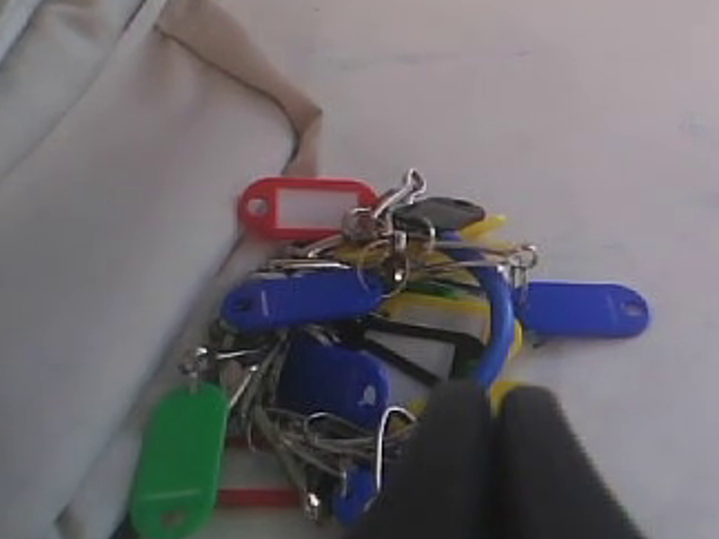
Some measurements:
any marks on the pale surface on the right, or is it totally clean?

It has a few faint bluish smudges or streaks on it.

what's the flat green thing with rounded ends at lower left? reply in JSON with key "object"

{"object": "key tag"}

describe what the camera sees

A pile of colorful plastic key tags with metal rings and clips lies on a pale surface next to some light fabric, with dark gripper fingers at the bottom edge.

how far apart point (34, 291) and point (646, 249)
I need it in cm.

~21 cm

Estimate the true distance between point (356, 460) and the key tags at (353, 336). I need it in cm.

~5 cm

